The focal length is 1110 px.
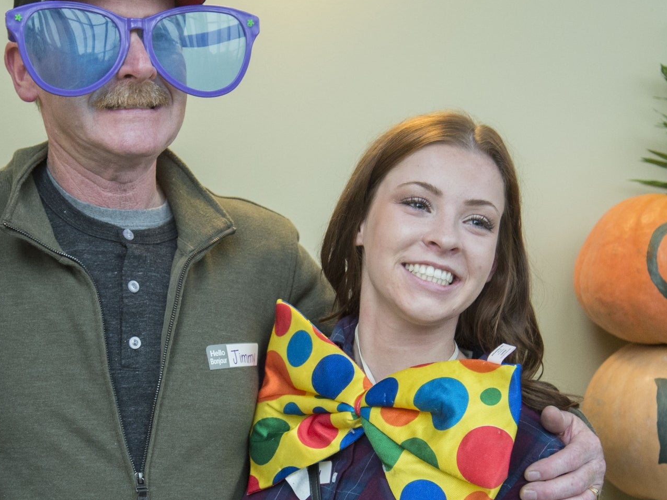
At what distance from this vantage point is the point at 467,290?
70.0 inches

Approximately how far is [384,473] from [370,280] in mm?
337

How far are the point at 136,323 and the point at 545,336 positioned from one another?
1.54 m

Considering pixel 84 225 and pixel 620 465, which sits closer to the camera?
pixel 84 225

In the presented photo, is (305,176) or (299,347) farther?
(305,176)

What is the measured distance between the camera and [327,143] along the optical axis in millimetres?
2880

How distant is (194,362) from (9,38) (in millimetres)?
648

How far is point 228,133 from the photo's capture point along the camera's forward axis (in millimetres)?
2818

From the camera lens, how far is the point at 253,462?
178 cm

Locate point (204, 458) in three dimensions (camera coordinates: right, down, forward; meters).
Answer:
(-0.20, 0.33, 1.73)

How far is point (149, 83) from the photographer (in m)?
1.77

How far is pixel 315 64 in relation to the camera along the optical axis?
2885mm

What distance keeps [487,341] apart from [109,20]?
842 millimetres

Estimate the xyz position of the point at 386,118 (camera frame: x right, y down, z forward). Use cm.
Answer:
(13, -34, 293)

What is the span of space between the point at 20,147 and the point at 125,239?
1.01m

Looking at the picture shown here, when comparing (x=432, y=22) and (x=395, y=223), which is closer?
(x=395, y=223)

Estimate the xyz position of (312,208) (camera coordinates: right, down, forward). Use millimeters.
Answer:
(-56, -105, 2857)

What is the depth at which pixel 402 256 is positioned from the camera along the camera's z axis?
1.78m

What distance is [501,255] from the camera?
6.43ft

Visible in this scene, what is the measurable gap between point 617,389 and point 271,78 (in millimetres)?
1153

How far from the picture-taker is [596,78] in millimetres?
3094
